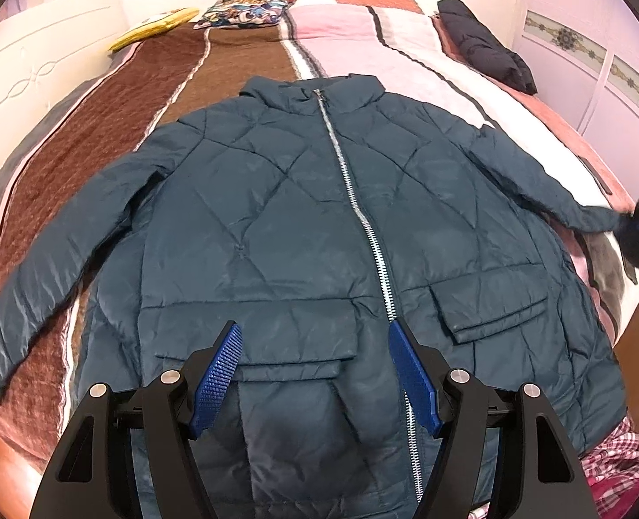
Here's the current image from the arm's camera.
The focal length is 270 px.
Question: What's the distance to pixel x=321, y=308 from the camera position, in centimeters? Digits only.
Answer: 19.3

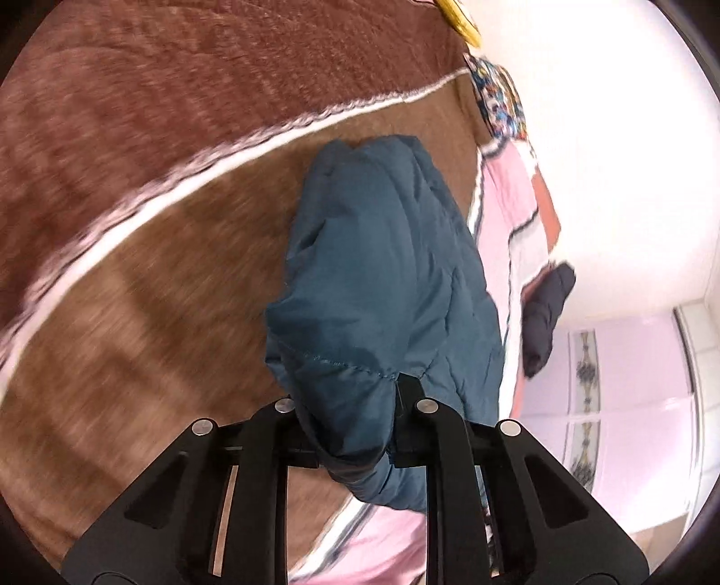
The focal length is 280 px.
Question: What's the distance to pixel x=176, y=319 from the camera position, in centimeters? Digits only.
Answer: 11.8

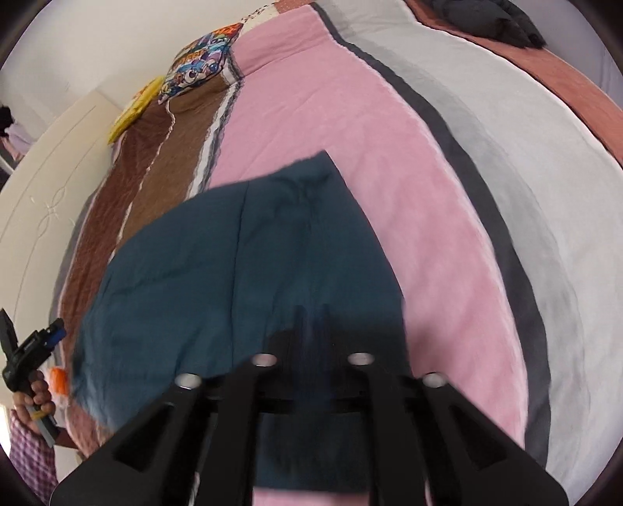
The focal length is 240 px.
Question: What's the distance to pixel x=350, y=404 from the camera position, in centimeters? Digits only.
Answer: 6.6

